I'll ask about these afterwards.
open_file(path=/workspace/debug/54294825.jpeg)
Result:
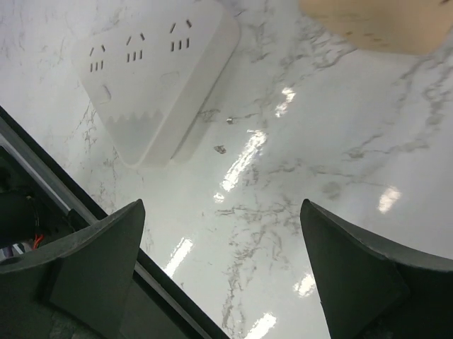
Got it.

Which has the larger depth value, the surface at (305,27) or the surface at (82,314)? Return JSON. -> {"answer": "surface at (305,27)"}
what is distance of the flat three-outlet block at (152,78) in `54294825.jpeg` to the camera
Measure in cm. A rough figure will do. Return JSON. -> {"answer_cm": 21}
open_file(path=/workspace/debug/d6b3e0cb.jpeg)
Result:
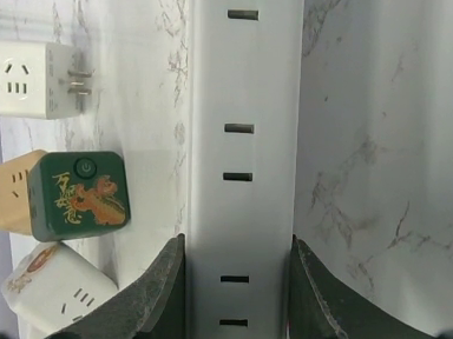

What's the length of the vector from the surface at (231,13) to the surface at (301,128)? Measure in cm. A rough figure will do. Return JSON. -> {"answer_cm": 7}
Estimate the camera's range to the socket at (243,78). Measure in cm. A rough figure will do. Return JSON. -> {"answer_cm": 12}
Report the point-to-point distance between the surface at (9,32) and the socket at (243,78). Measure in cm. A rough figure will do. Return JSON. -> {"answer_cm": 69}
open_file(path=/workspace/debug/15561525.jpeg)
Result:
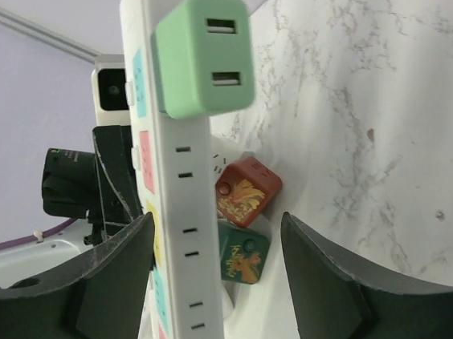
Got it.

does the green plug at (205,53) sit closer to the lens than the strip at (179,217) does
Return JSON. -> {"answer": true}
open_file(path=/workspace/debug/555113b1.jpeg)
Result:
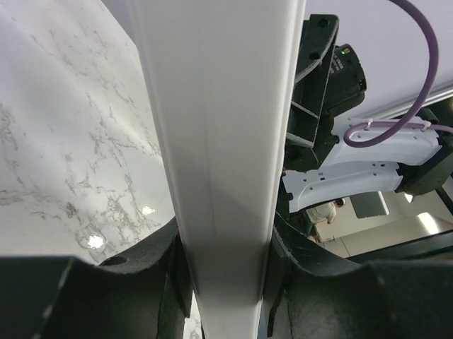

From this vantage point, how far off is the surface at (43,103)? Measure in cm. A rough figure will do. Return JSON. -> {"answer_cm": 25}
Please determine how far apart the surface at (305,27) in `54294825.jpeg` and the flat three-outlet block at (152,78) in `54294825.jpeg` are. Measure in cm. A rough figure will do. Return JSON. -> {"answer_cm": 12}
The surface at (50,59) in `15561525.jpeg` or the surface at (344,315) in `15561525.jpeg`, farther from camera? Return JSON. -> {"answer": "surface at (50,59) in `15561525.jpeg`"}
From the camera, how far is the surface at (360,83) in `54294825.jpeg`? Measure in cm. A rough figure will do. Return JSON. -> {"answer_cm": 18}
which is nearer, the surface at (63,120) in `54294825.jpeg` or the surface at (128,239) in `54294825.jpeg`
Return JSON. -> {"answer": "surface at (128,239) in `54294825.jpeg`"}
